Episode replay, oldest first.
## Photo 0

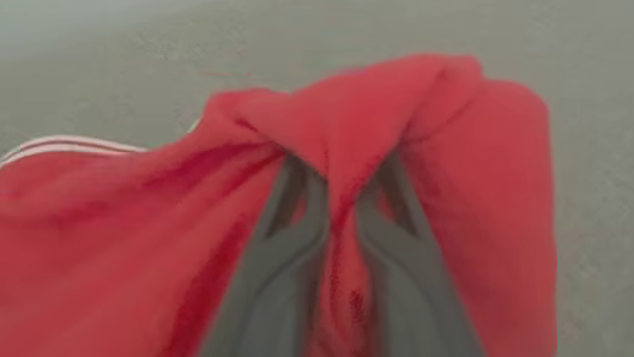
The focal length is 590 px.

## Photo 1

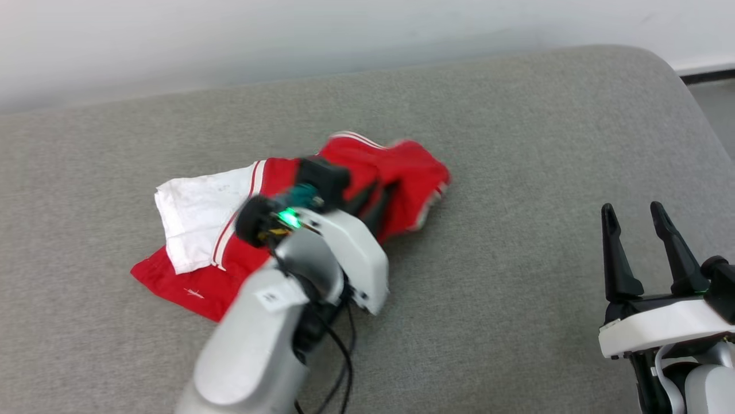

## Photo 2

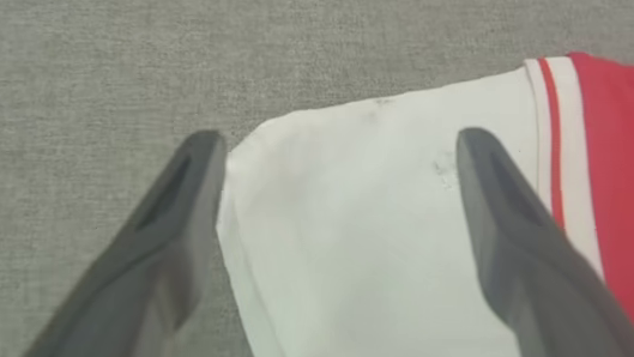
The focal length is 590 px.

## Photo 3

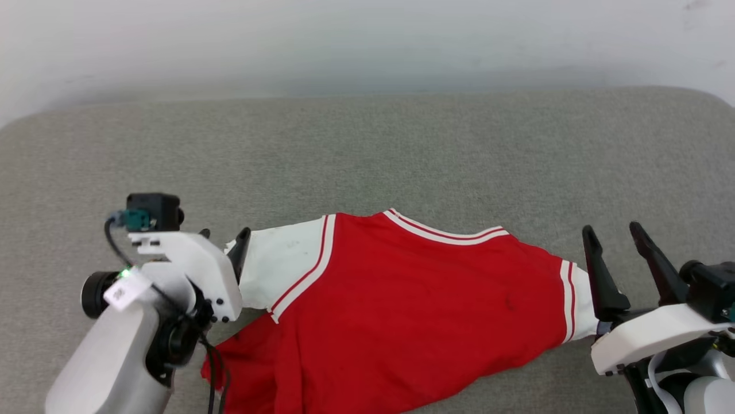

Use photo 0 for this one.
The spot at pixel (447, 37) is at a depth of 0.386m.
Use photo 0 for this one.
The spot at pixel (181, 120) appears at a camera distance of 0.308m.
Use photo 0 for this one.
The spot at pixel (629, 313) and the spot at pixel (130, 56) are 0.296m apart.
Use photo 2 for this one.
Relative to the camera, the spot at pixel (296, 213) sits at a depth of 0.195m.
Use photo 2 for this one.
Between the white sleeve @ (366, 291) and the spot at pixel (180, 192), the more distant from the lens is the white sleeve @ (366, 291).
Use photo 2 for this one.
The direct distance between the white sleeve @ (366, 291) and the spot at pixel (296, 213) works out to 0.033m.
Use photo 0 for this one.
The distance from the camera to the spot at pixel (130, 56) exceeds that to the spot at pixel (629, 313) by 0.073m.
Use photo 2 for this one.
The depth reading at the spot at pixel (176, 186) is 0.092m.
